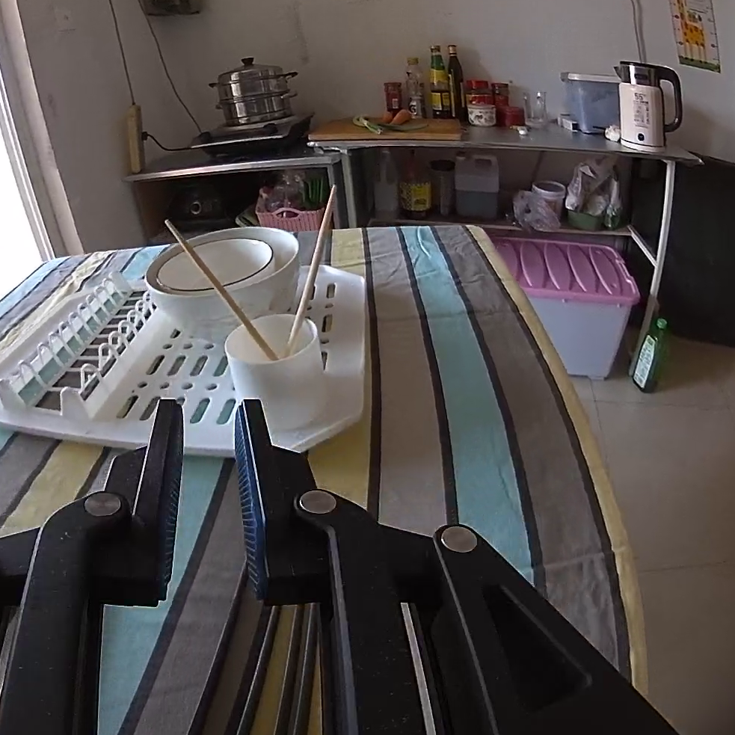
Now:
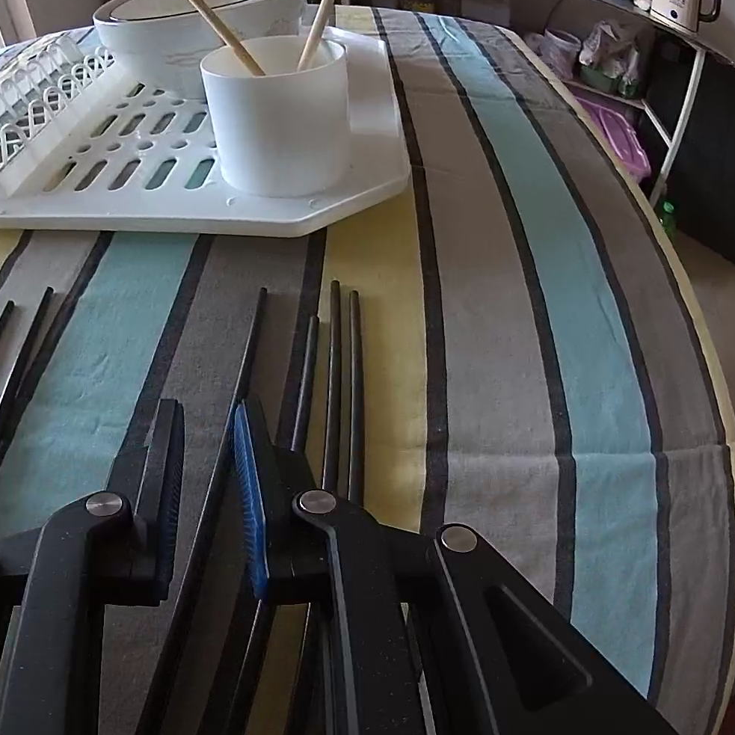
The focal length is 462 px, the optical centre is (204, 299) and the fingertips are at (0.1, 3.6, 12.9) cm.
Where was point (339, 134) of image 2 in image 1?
[317, 384]
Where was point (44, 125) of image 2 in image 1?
[110, 361]
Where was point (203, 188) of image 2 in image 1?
[228, 424]
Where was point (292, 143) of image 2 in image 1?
[285, 393]
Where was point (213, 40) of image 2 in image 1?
[232, 317]
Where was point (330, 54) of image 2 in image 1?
[310, 332]
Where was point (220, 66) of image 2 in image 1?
[238, 349]
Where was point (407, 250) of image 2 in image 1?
[360, 459]
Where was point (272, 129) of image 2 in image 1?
[272, 385]
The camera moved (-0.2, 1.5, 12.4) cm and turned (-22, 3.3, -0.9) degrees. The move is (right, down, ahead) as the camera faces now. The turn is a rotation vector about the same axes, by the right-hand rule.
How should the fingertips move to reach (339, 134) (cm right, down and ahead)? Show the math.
Same point in image 1: (317, 384)
Lens distortion: too large to triangulate
Depth ≈ 19.1 cm
Right of the camera ≈ 6.1 cm
Down from the camera ≈ -7.4 cm
From the fingertips = (right, down, depth) - fingertips = (6.1, -7.4, 19.1) - (0.1, 3.6, 12.9) = (6.0, -11.0, 6.2) cm
Is that point where the fingertips would close? no
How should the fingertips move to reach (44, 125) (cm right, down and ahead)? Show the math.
Same point in image 1: (110, 361)
Lens distortion: too large to triangulate
Depth ≈ 28.4 cm
Right of the camera ≈ -10.8 cm
Down from the camera ≈ -11.7 cm
From the fingertips = (right, down, depth) - fingertips = (-10.8, -11.7, 28.4) - (0.1, 3.6, 12.9) = (-10.9, -15.3, 15.5) cm
Is that point where the fingertips would close? no
